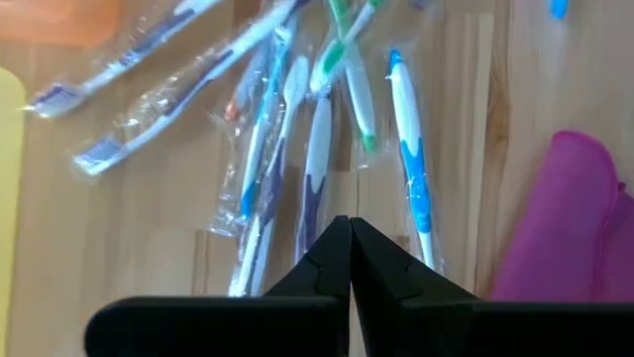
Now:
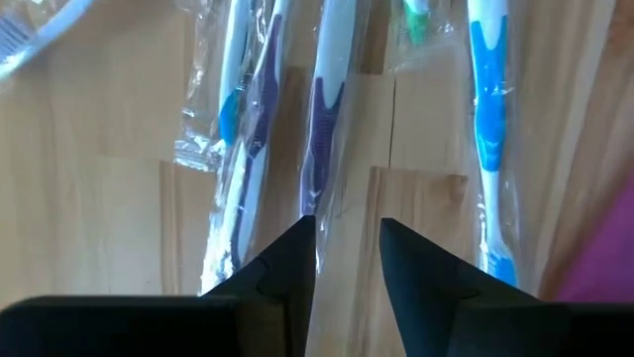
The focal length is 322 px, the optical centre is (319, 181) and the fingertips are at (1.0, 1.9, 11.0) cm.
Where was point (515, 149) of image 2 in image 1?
[439, 217]
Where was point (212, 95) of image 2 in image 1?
[238, 186]
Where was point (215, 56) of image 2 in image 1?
[242, 161]
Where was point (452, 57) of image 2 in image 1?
[392, 160]
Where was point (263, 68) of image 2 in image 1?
[273, 169]
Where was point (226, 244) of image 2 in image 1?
[243, 286]
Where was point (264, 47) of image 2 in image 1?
[273, 156]
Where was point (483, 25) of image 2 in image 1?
[408, 142]
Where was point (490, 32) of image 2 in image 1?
[412, 146]
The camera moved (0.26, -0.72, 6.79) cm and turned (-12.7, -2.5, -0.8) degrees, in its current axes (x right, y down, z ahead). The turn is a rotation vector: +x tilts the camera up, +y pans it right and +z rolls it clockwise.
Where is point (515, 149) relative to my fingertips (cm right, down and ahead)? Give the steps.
In image 1: (439, 217)
Lens distortion: small
With the camera's turn undone = (439, 217) rotated by (12.7, 2.5, 0.8) degrees = (455, 147)
Disparity in x = 455 − 515 = -60 px
Pixels from centre = 455 − 319 = 136 px
Depth = (focal length × move right − pixels from centre × move ahead) / disparity = (322 × 0.26 − 136 × 6.79) / (-60) = (83.72 − 923.44) / (-60) = -839.72 / (-60) = 14.0 cm
Right of the camera = (x − centre x) × depth / focal length = (515 − 319) × 14.0 / 322 = 8.5 cm
Down from the camera = (y − centre y) × depth / focal length = (149 − 181) × 14.0 / 322 = -1.4 cm
From the fingertips = (right, down, depth) − fingertips = (8.5, -1.4, 14.0) − (1.0, 1.9, 11.0) = (7.5, -3.3, 3.0) cm
Between the fingers? no
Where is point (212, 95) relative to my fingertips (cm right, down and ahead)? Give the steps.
In image 1: (238, 186)
Lens distortion: small
With the camera's turn undone = (238, 186) rotated by (12.7, 2.5, 0.8) degrees = (252, 113)
Disparity in x = 252 − 212 = 40 px
Pixels from centre = 252 − 319 = -67 px
Depth = (focal length × move right − pixels from centre × move ahead) / disparity = (322 × 0.26 − (-67) × 6.79) / 40 = (83.72 − (-454.93)) / 40 = 538.65 / 40 = 13.5 cm
Right of the camera = (x − centre x) × depth / focal length = (212 − 319) × 13.5 / 322 = -4.5 cm
Down from the camera = (y − centre y) × depth / focal length = (95 − 181) × 13.5 / 322 = -3.6 cm
From the fingertips = (right, down, depth) − fingertips = (-4.5, -3.6, 13.5) − (1.0, 1.9, 11.0) = (-5.5, -5.5, 2.5) cm
Between the fingers? no
